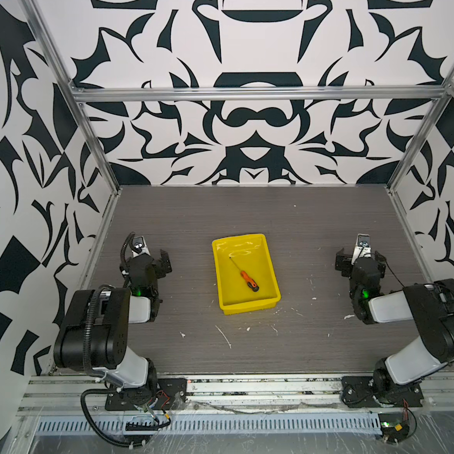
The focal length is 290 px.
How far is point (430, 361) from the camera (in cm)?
52.1
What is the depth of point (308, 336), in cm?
85.1
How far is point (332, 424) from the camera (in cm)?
71.6
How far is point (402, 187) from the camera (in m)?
1.247
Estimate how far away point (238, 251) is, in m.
1.017
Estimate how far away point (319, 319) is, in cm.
88.3
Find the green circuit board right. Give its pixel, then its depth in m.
(394, 429), 0.712 m
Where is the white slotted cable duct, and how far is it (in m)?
(342, 423), 0.716 m
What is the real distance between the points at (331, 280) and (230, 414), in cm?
47.8
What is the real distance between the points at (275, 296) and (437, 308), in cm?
43.9
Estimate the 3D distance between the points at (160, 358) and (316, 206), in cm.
78.3
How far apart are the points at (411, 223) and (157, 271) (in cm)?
98.4
